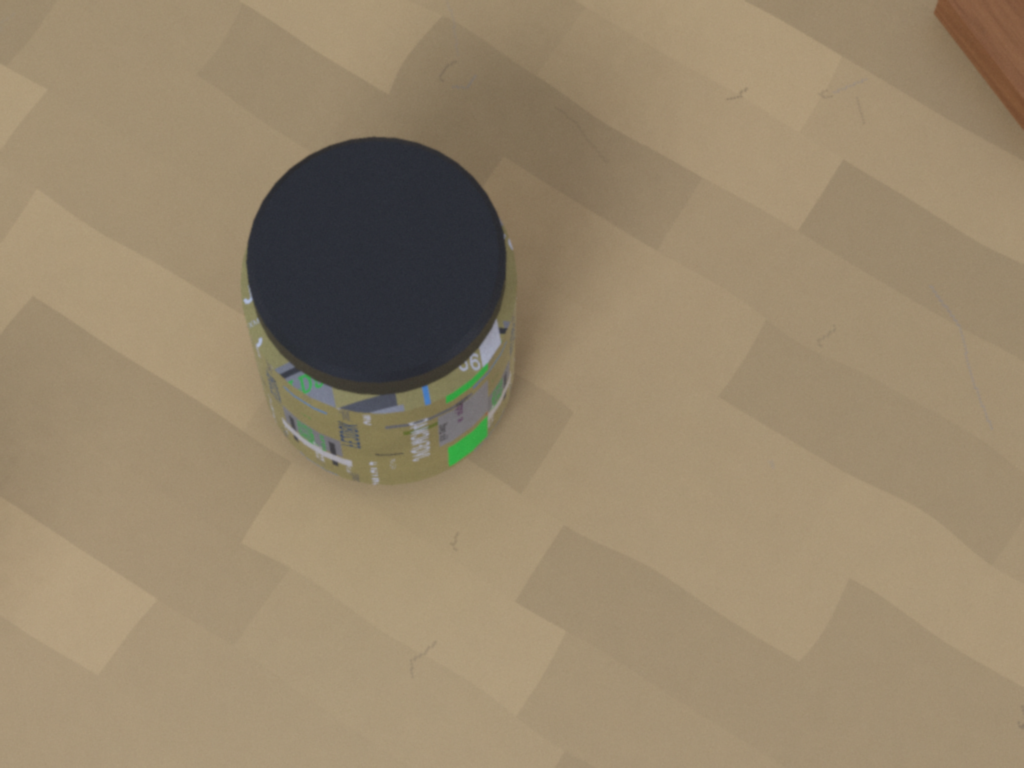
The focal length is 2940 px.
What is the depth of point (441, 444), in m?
0.80
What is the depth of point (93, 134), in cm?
86.3
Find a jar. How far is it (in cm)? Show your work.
Position in the image: (381, 309)
Opposite edges: (243, 311), (515, 311)
Apparent size = 515 − 243 = 272 px
Real size ≈ 7.1 cm
Distance from the camera = focal length × real size / apparent size = 2940 × 7.1 / 272 = 76.7 cm
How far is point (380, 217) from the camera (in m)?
0.75
